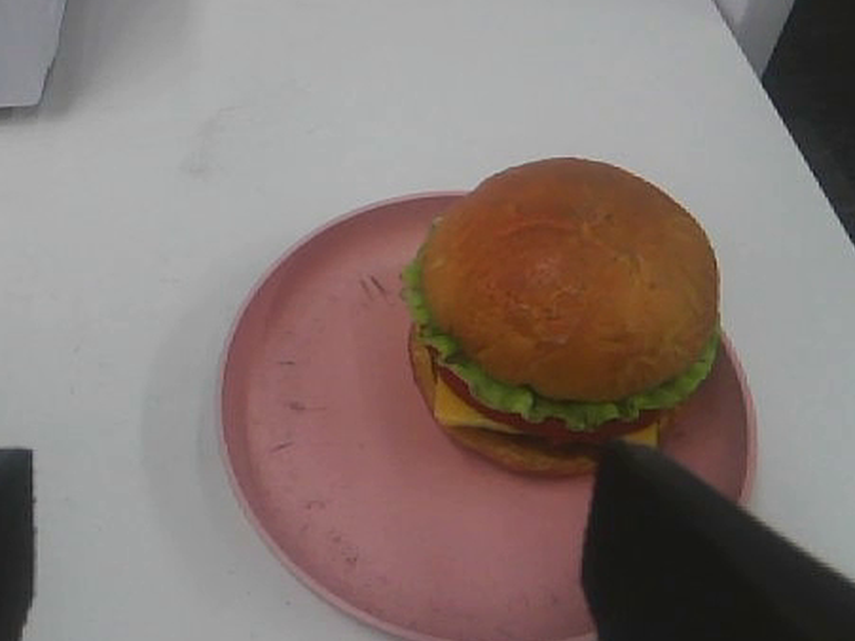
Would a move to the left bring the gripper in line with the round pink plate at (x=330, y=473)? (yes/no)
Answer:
No
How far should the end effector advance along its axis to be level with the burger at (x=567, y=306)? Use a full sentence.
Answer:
Looking down the gripper's axis, the fingertips are behind the burger at (x=567, y=306) by 19.0 cm.
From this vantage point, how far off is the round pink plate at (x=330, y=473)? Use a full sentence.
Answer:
The round pink plate at (x=330, y=473) is at a depth of 37.7 cm.
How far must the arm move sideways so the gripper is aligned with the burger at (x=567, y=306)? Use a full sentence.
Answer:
Taken left-right from the claw, the burger at (x=567, y=306) is located 9.0 cm right.
